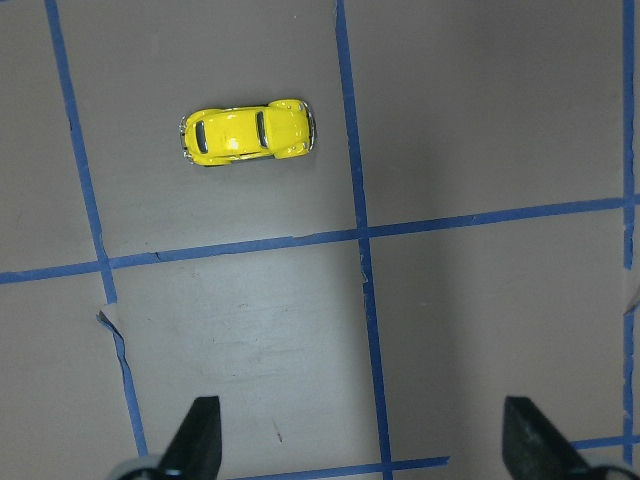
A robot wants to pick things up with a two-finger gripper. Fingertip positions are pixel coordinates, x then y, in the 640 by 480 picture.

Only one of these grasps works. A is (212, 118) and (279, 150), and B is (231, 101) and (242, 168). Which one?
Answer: B

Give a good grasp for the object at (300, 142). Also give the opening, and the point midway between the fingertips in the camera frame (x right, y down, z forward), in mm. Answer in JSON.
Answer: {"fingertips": [[239, 96], [252, 171]], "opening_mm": 64, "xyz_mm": [-68, -91, 404]}

